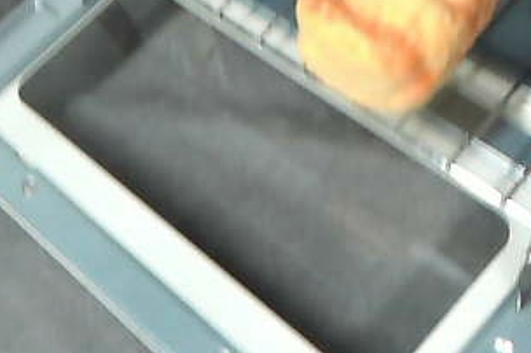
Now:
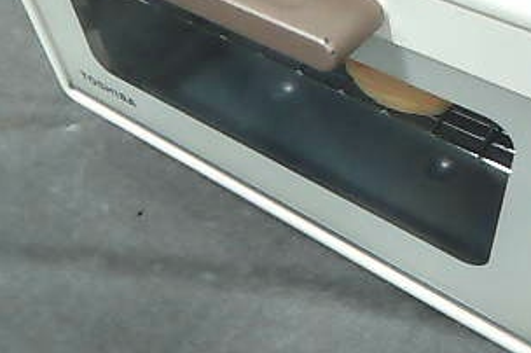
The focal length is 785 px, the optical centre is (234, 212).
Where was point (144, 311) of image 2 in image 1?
[210, 164]
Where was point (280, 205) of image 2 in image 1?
hidden
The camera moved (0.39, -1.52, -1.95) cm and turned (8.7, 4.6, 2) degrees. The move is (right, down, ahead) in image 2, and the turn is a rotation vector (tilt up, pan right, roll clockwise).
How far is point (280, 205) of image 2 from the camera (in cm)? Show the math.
In image 1: hidden, so can't triangulate
Depth by eye: about 41.2 cm
